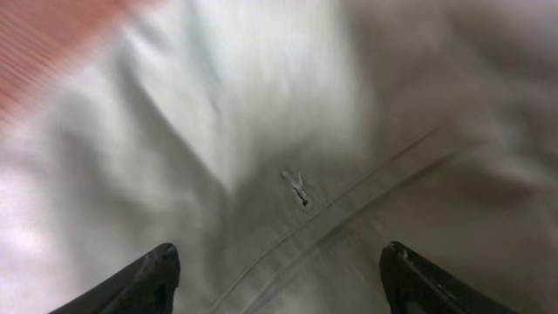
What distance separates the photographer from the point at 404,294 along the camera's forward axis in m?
0.080

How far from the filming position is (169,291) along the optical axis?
93 mm

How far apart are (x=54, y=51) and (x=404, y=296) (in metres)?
0.304

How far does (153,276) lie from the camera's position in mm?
81

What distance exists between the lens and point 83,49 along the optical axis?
234 mm

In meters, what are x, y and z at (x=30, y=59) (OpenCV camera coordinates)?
(-0.212, -0.082, 0.237)

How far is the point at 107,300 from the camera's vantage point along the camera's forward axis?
6.2 cm

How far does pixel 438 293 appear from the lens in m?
0.064

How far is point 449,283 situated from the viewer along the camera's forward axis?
6.8 cm

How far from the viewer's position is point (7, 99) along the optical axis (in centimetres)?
23.0

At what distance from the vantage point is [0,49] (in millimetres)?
242

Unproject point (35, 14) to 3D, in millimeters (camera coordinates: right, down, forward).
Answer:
(-216, -126, 247)

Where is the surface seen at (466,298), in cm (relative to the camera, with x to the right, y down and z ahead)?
(4.1, 3.1, 6.2)
